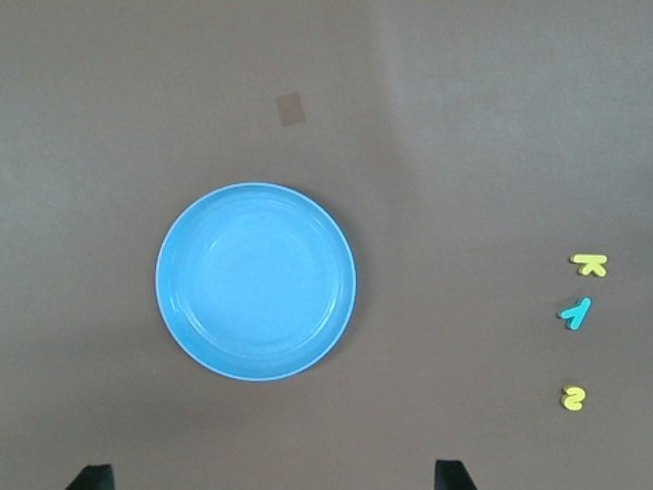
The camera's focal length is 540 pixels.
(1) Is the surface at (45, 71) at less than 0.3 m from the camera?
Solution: Nope
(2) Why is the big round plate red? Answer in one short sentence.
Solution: The plate isn't red; it's blue.
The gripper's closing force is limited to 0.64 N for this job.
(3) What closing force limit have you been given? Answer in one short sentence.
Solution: My closing force limit is 0.64 N.
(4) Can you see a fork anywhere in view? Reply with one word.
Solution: No
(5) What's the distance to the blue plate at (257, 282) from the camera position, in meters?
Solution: Around 0.550 m
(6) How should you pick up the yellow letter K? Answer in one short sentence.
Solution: Close the fingers gently around its straight bar, keeping clear of the neighbouring piece.
